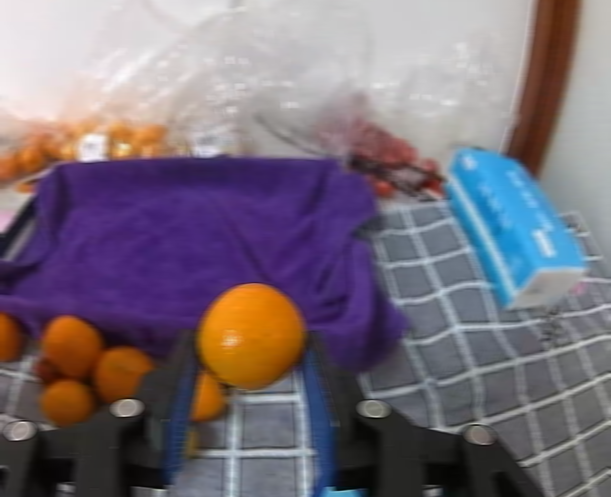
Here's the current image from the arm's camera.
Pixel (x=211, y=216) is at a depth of 33.5 centimeters.
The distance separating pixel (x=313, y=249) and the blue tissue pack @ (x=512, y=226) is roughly 17.3 centimeters.
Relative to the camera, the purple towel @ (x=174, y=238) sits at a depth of 31.1 centimeters.
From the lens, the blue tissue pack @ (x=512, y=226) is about 26.3 centimeters away.
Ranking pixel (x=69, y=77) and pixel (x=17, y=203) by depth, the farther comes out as pixel (x=69, y=77).
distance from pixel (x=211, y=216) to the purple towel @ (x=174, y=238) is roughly 4.3 centimeters
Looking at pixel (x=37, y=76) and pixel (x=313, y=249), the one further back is pixel (x=37, y=76).
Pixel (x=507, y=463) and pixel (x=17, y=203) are 50.4 centimeters apart.
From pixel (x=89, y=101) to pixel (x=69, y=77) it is 10.5 centimeters.
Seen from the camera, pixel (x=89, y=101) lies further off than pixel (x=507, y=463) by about 31.8 centimeters.
